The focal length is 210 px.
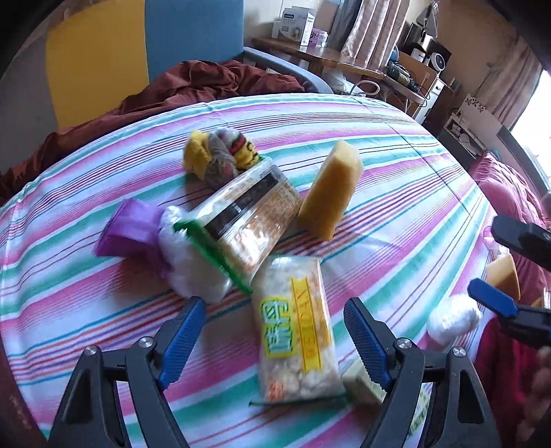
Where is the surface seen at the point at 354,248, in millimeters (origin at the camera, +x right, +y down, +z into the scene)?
(72, 7, 179)

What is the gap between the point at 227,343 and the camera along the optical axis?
0.404 ft

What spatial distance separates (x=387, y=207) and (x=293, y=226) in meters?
0.123

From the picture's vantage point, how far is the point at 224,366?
11.5cm

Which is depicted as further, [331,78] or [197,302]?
[331,78]

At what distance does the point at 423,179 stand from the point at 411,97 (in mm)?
1427

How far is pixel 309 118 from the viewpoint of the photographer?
286 mm

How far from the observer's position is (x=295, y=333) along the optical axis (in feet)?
0.370

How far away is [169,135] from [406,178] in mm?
328

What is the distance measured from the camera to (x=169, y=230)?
0.121m

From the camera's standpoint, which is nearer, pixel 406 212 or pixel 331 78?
pixel 406 212

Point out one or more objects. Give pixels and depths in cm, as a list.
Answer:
- snack packet (296, 331): 11.4 cm
- yellow sponge (331, 190): 13.9 cm
- purple bag (131, 224): 11.7 cm

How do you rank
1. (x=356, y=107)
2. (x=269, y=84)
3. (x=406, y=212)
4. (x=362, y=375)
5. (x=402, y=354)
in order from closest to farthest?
1. (x=402, y=354)
2. (x=362, y=375)
3. (x=406, y=212)
4. (x=356, y=107)
5. (x=269, y=84)

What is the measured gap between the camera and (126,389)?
0.292ft

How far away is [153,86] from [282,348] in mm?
495

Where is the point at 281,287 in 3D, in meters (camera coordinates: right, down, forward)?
(0.005, 0.028, 0.127)

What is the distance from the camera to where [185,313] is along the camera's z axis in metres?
0.093

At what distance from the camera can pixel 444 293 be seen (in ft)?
0.550
